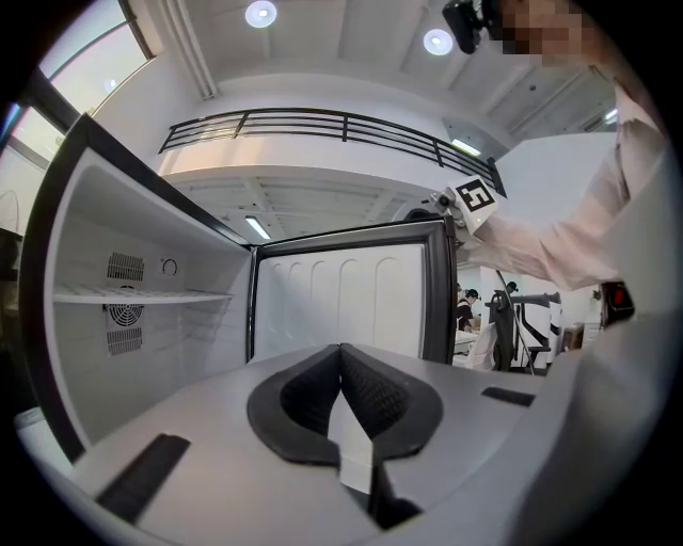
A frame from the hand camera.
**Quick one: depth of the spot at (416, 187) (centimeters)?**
168.9

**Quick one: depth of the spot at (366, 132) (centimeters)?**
188.5

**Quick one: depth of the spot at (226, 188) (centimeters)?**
212.8

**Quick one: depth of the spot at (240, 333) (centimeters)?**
34.2

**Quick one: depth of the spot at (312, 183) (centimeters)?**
219.9

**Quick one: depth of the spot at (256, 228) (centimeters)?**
298.7

